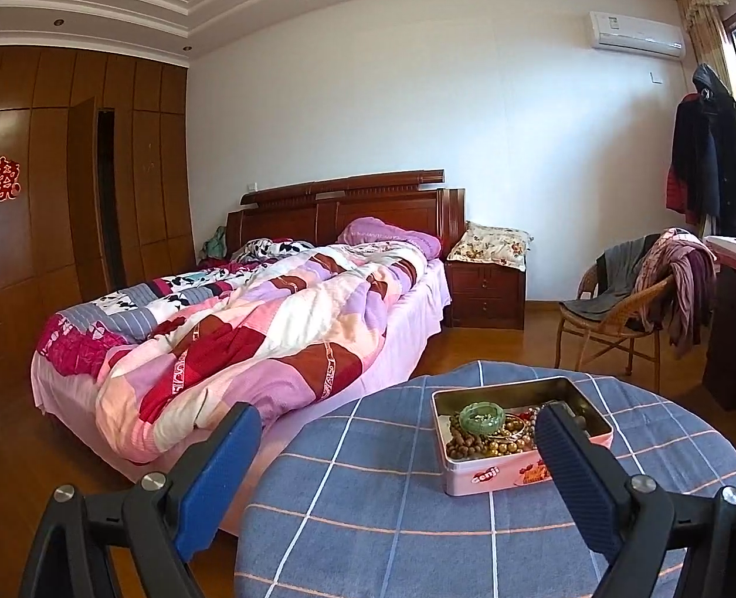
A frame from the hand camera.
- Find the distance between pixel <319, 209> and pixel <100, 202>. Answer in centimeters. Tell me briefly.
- The Euclidean distance from pixel <319, 209> to pixel <100, 202> measures 195.1 centimeters.
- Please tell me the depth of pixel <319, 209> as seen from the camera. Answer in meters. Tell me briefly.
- Looking through the camera, pixel <319, 209> is about 2.736 meters away.
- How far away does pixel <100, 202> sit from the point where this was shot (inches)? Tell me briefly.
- The camera sees pixel <100, 202> at a depth of 93.0 inches.
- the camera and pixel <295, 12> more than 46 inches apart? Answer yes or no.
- Yes.
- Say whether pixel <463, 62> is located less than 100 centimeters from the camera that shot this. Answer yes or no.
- No.
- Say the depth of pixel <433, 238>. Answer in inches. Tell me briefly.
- From the lens, pixel <433, 238> is about 90.5 inches away.
